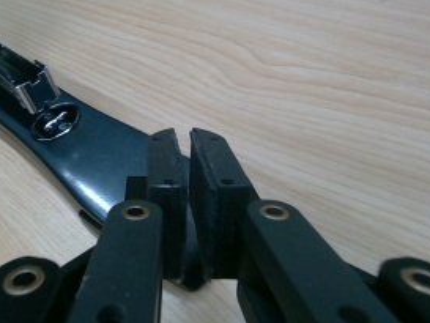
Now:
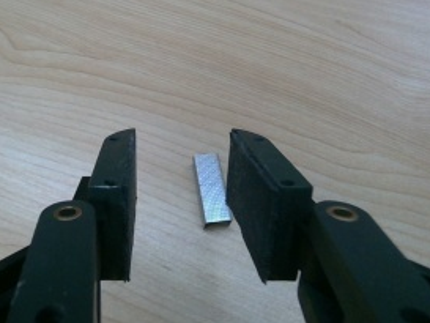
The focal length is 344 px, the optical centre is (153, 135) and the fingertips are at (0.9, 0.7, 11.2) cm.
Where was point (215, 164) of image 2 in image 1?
out of view
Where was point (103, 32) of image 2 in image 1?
[368, 52]
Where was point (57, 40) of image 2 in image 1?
[311, 57]
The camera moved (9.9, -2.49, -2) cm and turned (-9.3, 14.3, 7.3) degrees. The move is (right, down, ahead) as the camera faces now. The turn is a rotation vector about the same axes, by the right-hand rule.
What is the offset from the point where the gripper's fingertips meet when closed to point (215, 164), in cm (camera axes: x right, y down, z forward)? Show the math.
Match in image 1: out of view, so can't triangulate
Estimated depth ≈ 16.8 cm
Right of the camera = (x - centre x) * depth / focal length = (215 - 153) * 16.8 / 344 = 3.0 cm
Down from the camera = (y - centre y) * depth / focal length = (164 - 135) * 16.8 / 344 = 1.4 cm
Offset = (right, down, depth) - fingertips = (3.0, 1.4, 16.8) - (0.9, 0.7, 11.2) = (2.1, 0.7, 5.6) cm
Between the fingers? no
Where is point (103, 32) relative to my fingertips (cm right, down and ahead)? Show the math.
Match in image 1: (368, 52)
Lens distortion: small
With the camera's turn undone = (368, 52) rotated by (9.3, -14.3, -7.3) degrees = (257, -18)
Disparity in x = 257 - 103 = 154 px
Pixels from centre = 257 - 153 = 104 px
Depth = (focal length * move right - pixels from centre * move ahead) / disparity = (344 * 9.9 - 104 * (-2)) / 154 = (3405.6 - (-208)) / 154 = 3613.6 / 154 = 23.5 cm
Right of the camera = (x - centre x) * depth / focal length = (103 - 153) * 23.5 / 344 = -3.4 cm
Down from the camera = (y - centre y) * depth / focal length = (32 - 135) * 23.5 / 344 = -7.0 cm
Offset = (right, down, depth) - fingertips = (-3.4, -7.0, 23.5) - (0.9, 0.7, 11.2) = (-4.3, -7.7, 12.3) cm
Between the fingers? no
